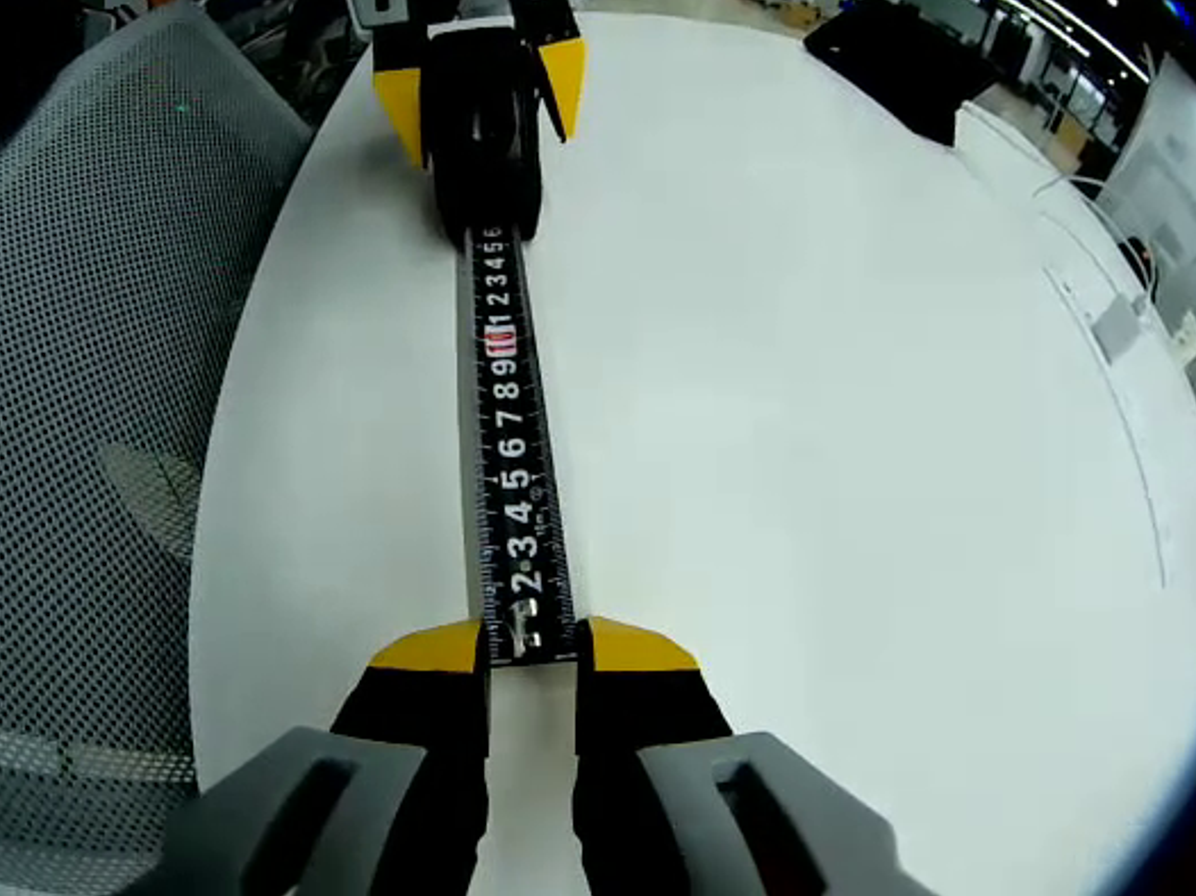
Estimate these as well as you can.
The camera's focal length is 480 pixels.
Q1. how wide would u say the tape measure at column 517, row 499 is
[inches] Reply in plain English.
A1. Maybe 0.9 inches.

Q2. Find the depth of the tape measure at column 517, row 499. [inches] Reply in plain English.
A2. About 5.3 inches from the camera.

